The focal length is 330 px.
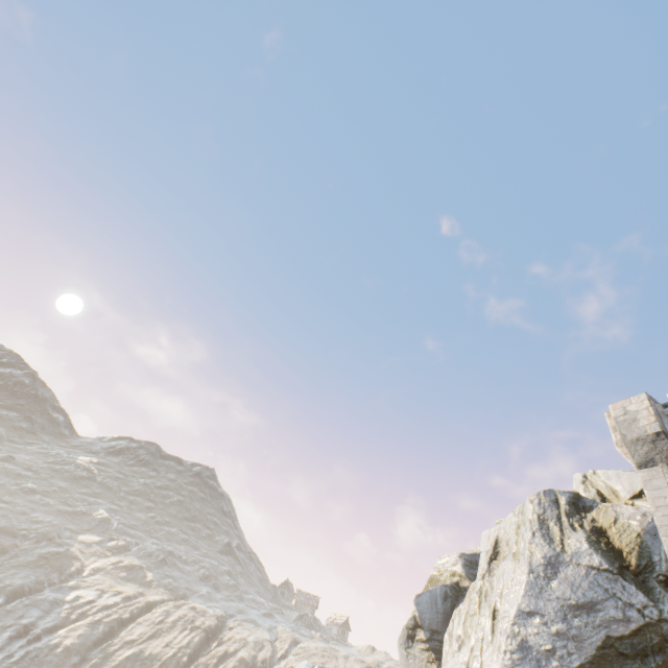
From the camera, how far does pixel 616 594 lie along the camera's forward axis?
12.7m

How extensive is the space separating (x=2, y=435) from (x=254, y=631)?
76.4 metres

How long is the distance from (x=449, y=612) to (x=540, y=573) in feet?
29.7

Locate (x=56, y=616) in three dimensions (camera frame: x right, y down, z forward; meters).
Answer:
(-30.08, 30.64, 36.25)

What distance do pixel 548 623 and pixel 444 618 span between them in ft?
30.7

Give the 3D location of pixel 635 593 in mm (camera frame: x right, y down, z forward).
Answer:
(11178, 9628, 12398)

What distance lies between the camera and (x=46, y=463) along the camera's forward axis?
76.0 meters

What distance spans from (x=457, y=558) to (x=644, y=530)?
37.4ft

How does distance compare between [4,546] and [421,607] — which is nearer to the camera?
[421,607]

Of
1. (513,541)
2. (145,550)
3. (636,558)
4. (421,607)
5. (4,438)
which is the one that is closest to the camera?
(636,558)

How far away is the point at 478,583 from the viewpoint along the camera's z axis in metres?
17.8

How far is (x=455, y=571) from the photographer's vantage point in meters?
21.4

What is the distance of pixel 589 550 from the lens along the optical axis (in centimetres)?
1402

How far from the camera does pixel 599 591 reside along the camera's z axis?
12984 millimetres

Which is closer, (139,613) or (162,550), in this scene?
(139,613)

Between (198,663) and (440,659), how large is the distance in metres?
32.1

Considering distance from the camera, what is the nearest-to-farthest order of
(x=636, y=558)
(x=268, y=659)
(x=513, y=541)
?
(x=636, y=558)
(x=513, y=541)
(x=268, y=659)

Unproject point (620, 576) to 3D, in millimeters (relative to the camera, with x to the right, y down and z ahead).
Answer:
(11118, 9417, 12961)

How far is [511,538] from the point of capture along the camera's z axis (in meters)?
17.9

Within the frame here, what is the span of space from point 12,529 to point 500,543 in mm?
63080

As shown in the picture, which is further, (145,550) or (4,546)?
(145,550)

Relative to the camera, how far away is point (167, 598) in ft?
163

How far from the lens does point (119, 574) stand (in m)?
50.2
